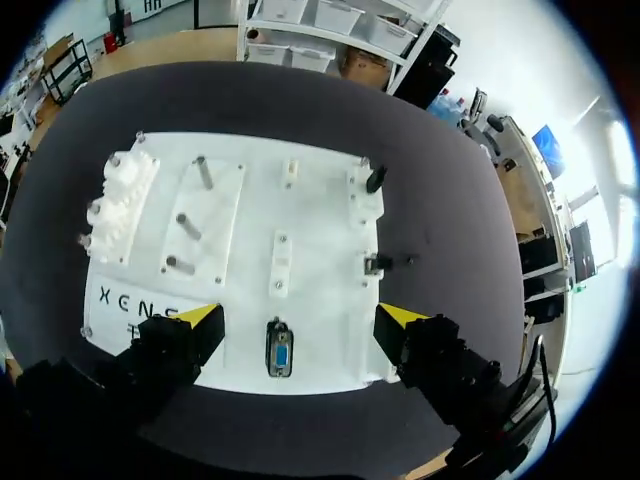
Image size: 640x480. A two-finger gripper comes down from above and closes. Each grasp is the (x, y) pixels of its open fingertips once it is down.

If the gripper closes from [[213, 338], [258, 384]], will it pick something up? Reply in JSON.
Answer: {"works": false, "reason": "misses"}

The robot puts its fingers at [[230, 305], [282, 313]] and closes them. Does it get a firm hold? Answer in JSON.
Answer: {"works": false, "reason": "finger_hits_object"}

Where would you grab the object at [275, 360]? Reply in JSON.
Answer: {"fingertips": [[250, 343], [302, 346]]}

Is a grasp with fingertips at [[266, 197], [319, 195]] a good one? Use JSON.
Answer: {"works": false, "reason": "misses"}

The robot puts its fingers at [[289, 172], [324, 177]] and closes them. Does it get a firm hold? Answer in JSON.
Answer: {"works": false, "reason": "finger_hits_object"}

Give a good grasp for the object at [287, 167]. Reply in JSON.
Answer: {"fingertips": [[271, 172], [309, 176]]}

